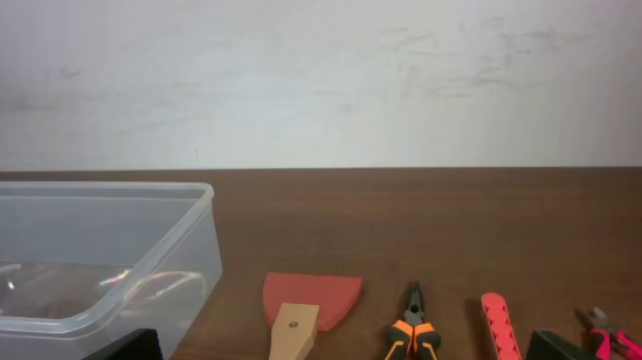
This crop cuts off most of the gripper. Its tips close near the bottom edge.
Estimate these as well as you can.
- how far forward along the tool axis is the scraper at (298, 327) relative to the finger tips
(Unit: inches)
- 6.7 inches.
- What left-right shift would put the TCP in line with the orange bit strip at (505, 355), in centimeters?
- Right 11.6 centimeters.
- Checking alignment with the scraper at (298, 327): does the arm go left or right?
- Left.
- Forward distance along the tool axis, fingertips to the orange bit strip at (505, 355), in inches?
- 5.0 inches.
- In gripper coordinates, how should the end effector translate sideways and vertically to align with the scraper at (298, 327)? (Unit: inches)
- Left 1.3 inches / down 5.8 inches.
